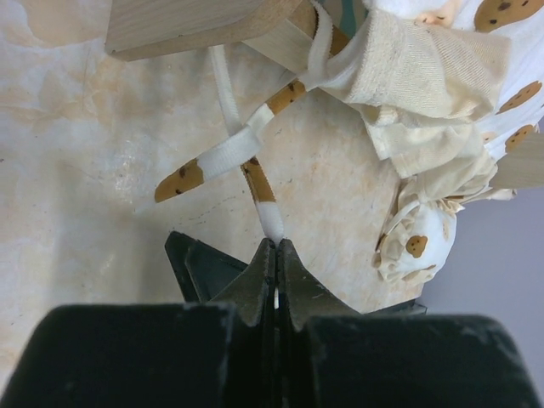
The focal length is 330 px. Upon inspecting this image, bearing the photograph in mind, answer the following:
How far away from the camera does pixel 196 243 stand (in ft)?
0.555

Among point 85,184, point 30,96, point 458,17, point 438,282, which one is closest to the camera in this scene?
point 458,17

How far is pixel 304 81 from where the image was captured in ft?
0.502

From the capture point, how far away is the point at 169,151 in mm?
241

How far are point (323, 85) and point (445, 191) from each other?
0.341 meters

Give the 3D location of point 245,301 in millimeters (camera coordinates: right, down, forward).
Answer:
(-8, 24, 81)

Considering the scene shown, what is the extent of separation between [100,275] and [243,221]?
128mm

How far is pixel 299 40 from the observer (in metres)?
0.156

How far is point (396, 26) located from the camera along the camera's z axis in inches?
4.97

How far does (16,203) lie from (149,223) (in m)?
0.080

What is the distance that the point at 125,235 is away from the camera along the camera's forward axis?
9.04 inches

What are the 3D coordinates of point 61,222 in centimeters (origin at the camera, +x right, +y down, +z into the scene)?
(-13.0, 1.1, 19.9)

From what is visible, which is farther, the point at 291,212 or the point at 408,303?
the point at 408,303

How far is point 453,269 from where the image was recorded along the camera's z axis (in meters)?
0.784

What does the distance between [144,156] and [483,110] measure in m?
0.205

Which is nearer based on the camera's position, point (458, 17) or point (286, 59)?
point (458, 17)

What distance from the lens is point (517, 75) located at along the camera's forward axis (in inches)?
9.84
